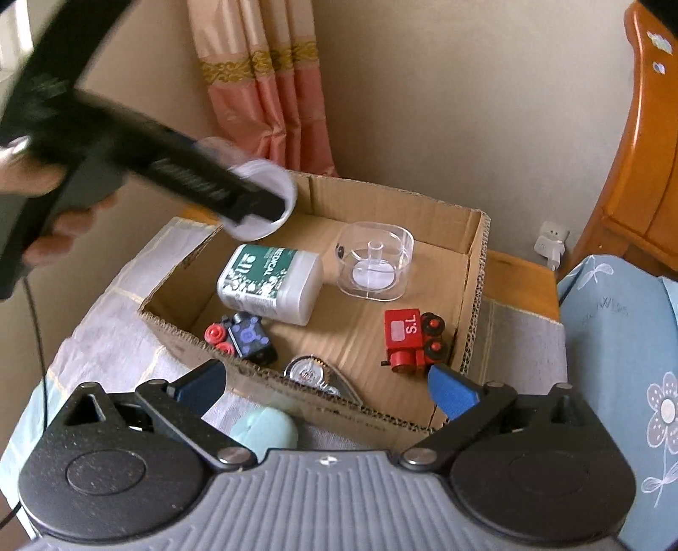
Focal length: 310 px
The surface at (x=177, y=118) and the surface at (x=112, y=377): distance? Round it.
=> 21 inches
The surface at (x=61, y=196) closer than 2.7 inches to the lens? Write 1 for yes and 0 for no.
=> 0
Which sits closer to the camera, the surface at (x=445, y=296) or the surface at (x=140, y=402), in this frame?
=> the surface at (x=140, y=402)
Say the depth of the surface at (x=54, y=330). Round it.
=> 18 inches
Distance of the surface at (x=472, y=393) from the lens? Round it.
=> 4 inches
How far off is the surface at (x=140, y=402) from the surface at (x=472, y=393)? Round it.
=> 4 inches
